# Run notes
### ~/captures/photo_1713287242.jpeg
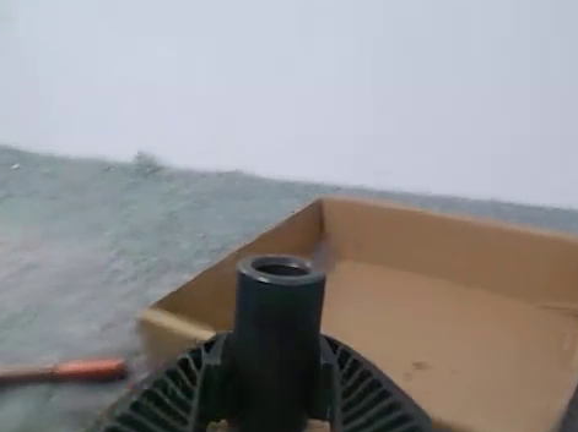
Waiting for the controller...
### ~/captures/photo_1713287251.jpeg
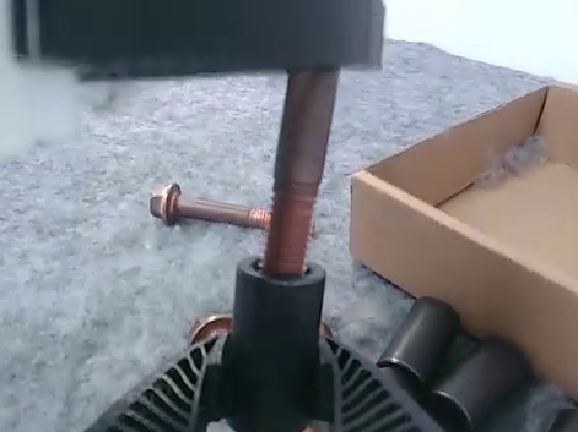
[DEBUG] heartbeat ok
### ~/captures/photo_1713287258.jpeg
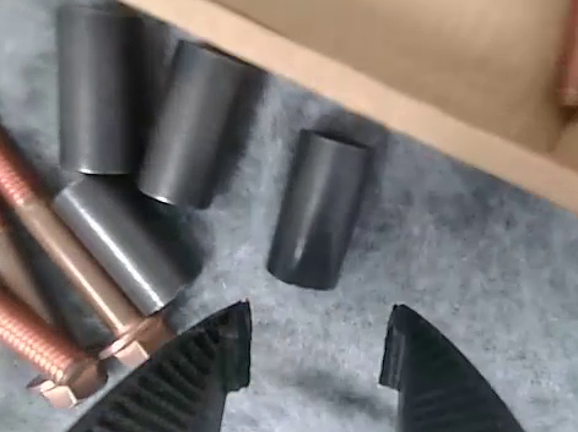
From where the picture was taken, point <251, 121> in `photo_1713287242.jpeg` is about 22.0 inches away.
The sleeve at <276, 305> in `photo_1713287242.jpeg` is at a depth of 4.3 inches.
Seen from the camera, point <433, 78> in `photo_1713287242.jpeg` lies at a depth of 18.0 inches.
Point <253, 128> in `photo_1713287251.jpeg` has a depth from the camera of 13.9 inches.
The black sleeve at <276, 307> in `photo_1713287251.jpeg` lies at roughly 4.4 inches from the camera.
